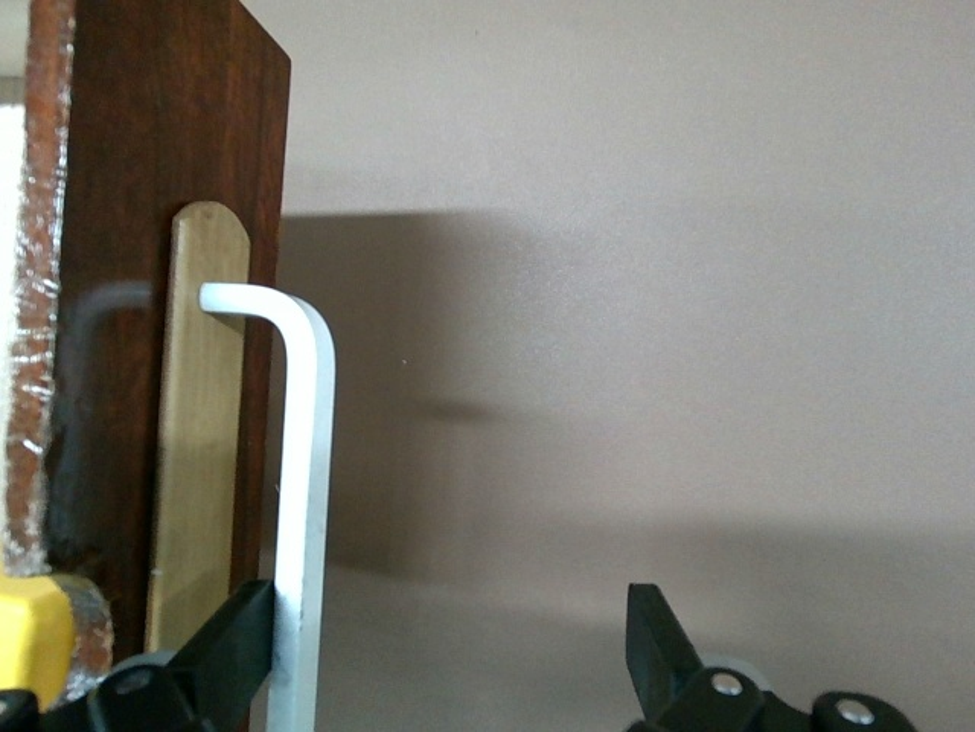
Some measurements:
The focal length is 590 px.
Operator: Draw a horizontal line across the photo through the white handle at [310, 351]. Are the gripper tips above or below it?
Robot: Below
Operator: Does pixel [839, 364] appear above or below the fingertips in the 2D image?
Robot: Above
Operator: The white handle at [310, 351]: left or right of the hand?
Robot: Left
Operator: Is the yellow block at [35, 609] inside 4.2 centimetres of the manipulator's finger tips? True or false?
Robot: False
